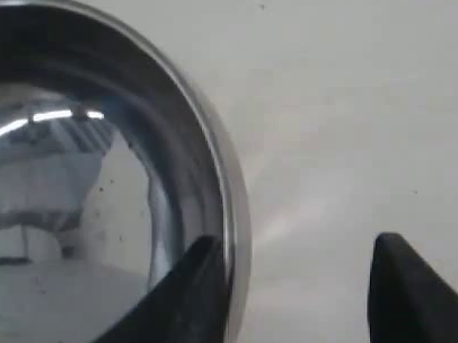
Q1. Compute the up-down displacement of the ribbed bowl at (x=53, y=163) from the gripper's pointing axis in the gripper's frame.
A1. up: 0.2cm

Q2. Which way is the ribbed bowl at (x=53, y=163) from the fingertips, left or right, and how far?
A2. left: 7.3cm

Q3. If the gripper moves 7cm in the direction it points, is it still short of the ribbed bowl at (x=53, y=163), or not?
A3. no

